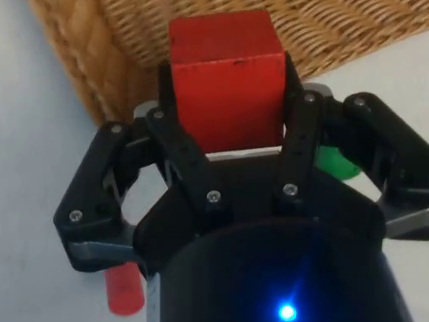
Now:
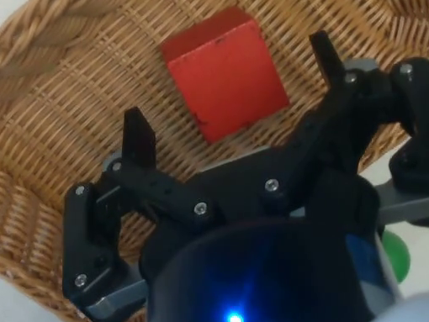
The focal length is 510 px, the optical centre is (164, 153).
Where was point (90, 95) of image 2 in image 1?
out of view
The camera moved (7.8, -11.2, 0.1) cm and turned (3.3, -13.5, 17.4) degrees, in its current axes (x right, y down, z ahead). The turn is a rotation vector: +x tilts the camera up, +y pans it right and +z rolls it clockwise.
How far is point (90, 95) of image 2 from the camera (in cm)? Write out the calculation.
Same point in image 1: out of view, so can't triangulate
Depth by eye ≈ 31.1 cm
